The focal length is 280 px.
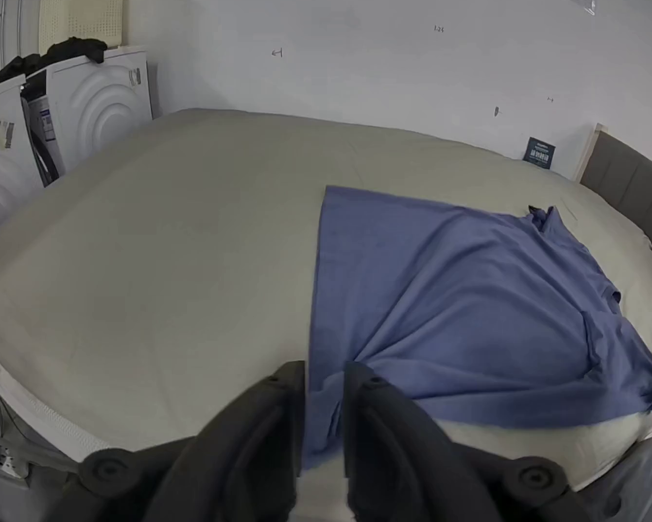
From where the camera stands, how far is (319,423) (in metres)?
0.200

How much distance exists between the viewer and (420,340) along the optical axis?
27.7 cm

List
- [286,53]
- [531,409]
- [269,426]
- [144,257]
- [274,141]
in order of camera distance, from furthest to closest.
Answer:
[286,53] → [274,141] → [144,257] → [531,409] → [269,426]

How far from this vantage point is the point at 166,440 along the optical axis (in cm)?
17.8

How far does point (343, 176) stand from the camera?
0.568 metres

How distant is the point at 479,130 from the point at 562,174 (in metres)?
0.573

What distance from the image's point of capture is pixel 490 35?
28.77 inches

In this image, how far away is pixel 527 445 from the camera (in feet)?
0.620

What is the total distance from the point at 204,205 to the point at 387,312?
346 millimetres

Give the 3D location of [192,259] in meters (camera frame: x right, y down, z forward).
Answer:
(-0.180, -0.001, 0.344)

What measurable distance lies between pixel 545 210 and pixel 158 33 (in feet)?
5.540

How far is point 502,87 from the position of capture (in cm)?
86.4

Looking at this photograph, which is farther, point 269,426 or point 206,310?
point 206,310

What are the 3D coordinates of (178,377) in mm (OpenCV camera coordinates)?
(-140, 112, 225)

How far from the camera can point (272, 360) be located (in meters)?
0.253

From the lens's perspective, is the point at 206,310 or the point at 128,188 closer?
the point at 206,310

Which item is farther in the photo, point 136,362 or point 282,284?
point 282,284

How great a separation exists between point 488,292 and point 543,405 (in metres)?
0.178

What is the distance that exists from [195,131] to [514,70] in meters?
1.287

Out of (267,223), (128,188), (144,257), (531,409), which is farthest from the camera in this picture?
(128,188)

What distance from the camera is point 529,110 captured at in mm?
896

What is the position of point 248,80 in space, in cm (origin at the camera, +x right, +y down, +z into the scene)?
(-33.6, -77.5, 99.5)

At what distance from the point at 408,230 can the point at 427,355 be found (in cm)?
23.0
